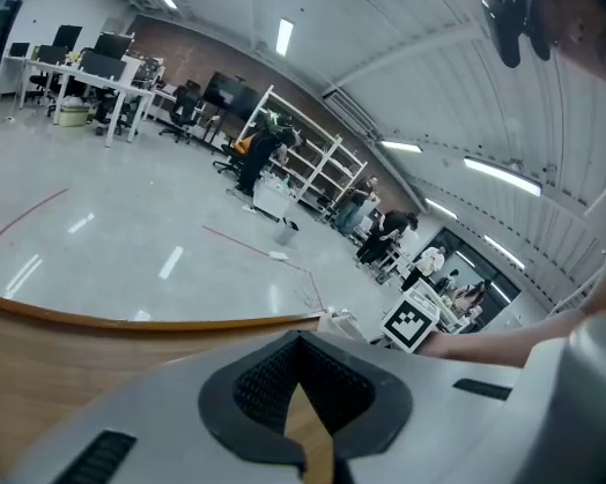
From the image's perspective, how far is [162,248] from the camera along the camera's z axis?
96.5 cm

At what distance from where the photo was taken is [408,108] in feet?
7.646

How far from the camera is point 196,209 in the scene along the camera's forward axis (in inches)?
60.42

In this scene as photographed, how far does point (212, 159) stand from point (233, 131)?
1.113 m

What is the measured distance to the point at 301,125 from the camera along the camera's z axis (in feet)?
12.510

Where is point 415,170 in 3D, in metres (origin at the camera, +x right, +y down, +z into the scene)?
(3.108, -1.979, 4.208)

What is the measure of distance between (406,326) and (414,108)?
352.5 cm

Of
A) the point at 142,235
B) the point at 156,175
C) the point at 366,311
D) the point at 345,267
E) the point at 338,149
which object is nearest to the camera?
the point at 142,235

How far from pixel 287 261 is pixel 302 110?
3902mm

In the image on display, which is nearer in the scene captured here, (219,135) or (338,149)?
(219,135)

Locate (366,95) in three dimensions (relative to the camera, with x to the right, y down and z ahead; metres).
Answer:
(1.264, -2.893, 2.784)

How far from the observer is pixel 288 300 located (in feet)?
4.544

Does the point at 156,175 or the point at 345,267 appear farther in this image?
the point at 345,267

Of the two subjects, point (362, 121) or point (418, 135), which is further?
point (362, 121)

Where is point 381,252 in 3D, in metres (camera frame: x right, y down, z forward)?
(1.634, 0.213, 3.508)

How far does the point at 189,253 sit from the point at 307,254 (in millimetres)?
1494

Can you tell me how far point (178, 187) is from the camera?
5.313 ft

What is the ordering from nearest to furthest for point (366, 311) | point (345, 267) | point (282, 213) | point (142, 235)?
point (142, 235) < point (366, 311) < point (282, 213) < point (345, 267)

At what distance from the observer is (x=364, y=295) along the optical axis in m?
2.454

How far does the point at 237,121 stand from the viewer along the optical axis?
3.459 meters

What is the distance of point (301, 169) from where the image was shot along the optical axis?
4.323 m

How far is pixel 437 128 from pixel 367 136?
2.108m

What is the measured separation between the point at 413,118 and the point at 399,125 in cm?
55.2
